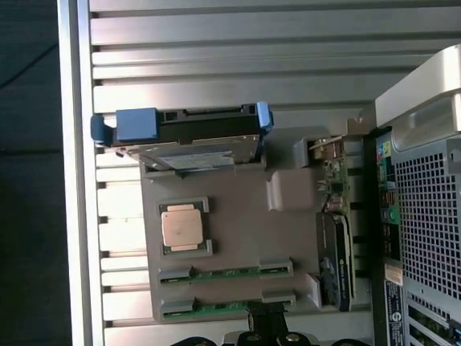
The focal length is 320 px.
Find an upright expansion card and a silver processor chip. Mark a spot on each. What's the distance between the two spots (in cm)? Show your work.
Upright expansion card: at (335, 241), depth ≈ 28.9 cm
Silver processor chip: at (185, 227), depth ≈ 34.3 cm
Offset in the image plane ≈ 14.8 cm
Depth offset = 34.3 - 28.9 = 5.4 cm
Straight-line distance = sqrt(offset in the image plane^2 + depth offset^2) = sqrt(14.8^2 + 5.4^2) = 15.8 cm
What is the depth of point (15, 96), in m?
1.225
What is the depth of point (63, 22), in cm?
36.8
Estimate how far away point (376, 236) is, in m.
0.359
